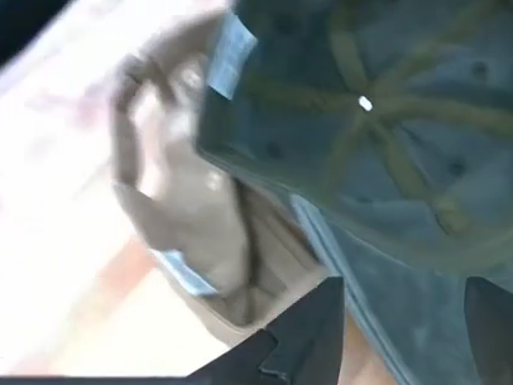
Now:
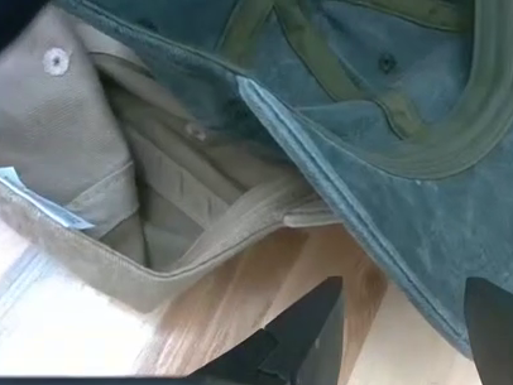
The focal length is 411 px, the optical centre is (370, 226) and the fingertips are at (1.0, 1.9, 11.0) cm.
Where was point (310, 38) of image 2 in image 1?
[392, 150]
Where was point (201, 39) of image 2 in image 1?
[309, 156]
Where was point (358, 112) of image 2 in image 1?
[408, 210]
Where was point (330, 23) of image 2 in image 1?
[410, 137]
